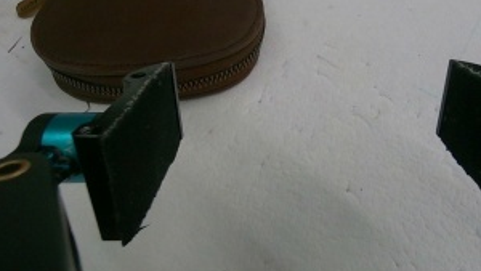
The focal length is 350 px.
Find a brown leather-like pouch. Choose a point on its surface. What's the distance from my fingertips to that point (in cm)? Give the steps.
Where the fingertips would meet: at (309, 121), depth ≈ 11.2 cm
Brown leather-like pouch: at (133, 13), depth ≈ 16.0 cm
Ahead = object depth - fingertip depth = 16.0 - 11.2 = 4.8 cm
Right of the fingertips ≈ -7.7 cm
Down from the fingertips ≈ -4.7 cm
Distance = sqrt(ahead^2 + right^2 + down^2) = sqrt(4.8^2 + (-7.7)^2 + (-4.7)^2) = 10.2 cm
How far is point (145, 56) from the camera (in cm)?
14.5
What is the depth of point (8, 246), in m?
0.048
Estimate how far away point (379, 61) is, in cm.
18.7
